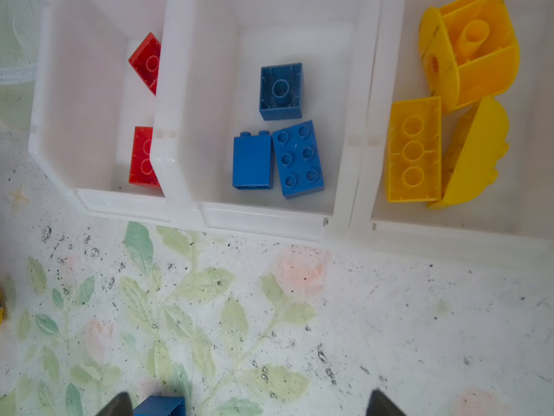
Q: Which way does the blue lego brick located at (280, 78) have to go in the picture to reach the square blue plastic brick located at (160, 414)? Up or down?
(A) down (B) up
A: A
Q: Horizontally, relative to the square blue plastic brick located at (160, 414), is the blue lego brick located at (280, 78) left or right in the picture?
(A) right (B) left
A: A
Q: From what you can see, is the blue lego brick located at (280, 78) too wide to fit between fingers opened to 20 mm?
(A) Yes (B) No
A: A
